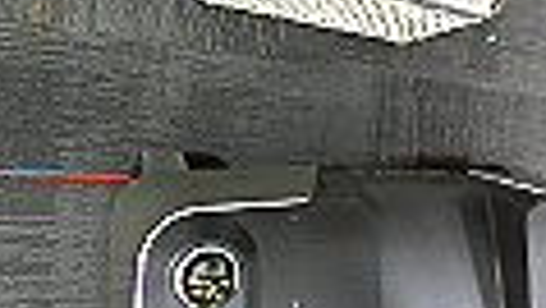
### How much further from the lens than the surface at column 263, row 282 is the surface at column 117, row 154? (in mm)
207 mm

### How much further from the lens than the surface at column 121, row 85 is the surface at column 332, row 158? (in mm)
127 mm

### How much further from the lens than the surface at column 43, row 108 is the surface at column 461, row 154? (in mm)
256 mm

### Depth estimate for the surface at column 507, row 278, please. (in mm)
493 mm

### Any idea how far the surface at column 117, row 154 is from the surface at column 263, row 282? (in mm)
316 mm

